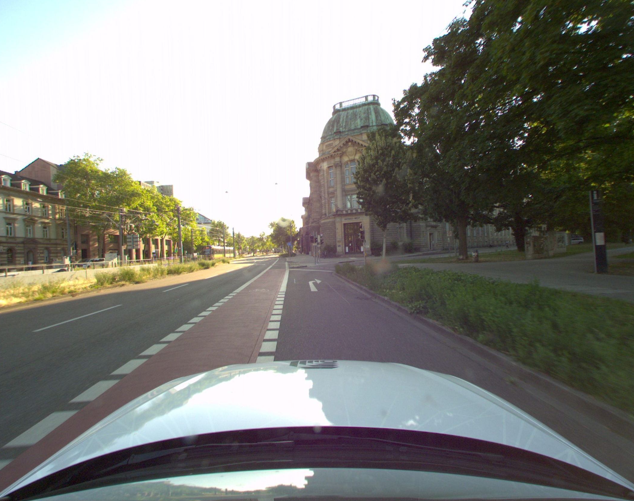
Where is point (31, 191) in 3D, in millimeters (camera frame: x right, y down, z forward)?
(-49847, -10132, 49501)

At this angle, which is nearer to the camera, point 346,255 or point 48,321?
point 48,321

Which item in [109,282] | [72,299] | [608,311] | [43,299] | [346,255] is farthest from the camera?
[346,255]

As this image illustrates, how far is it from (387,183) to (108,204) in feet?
169

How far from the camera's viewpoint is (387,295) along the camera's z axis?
29.2 ft

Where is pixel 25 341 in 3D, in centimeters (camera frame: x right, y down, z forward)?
(-540, 167, 528)

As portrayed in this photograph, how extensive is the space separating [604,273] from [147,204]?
225 feet

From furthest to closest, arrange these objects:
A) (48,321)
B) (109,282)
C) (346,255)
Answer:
(346,255)
(109,282)
(48,321)

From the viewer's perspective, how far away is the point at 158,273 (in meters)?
18.7

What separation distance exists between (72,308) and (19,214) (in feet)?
182

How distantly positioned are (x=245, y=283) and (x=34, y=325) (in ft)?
28.2

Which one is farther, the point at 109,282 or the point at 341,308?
the point at 109,282

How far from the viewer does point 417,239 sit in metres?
50.4

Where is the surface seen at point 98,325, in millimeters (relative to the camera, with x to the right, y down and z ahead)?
(-4984, 1687, 6542)

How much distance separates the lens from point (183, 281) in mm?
16654

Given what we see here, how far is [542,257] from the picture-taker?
18.9 meters

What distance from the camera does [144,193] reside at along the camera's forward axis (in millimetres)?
56346

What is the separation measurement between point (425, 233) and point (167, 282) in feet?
142

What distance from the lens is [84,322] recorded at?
6.80 metres

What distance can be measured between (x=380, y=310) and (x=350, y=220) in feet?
131

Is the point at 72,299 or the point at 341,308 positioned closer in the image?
the point at 341,308

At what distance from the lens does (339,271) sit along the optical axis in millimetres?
18096

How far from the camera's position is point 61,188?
57004mm
